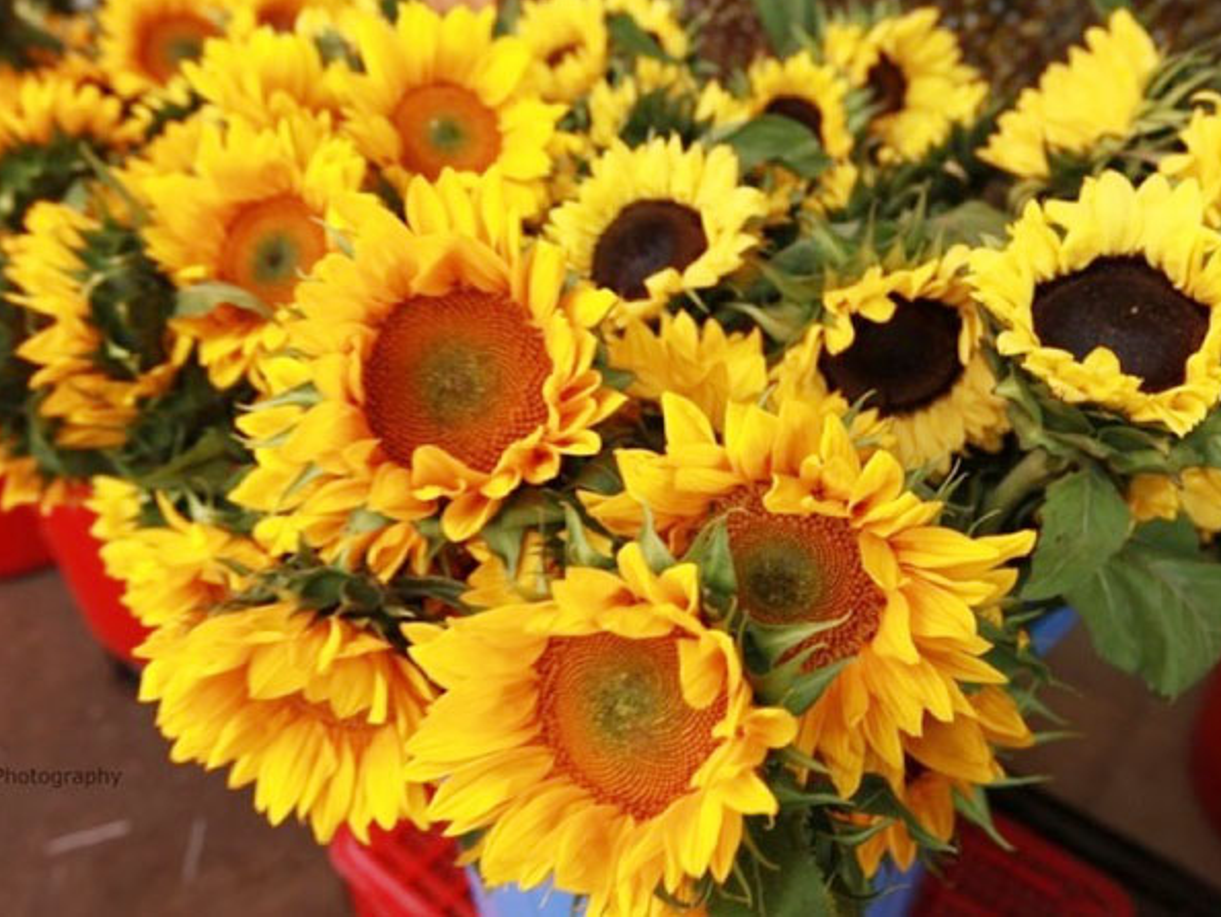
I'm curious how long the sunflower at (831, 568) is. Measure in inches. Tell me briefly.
About 5.6 in.
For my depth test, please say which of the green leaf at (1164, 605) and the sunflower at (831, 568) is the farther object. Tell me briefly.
Looks like the green leaf.
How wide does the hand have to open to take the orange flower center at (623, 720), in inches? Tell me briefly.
Around 2.6 in across.
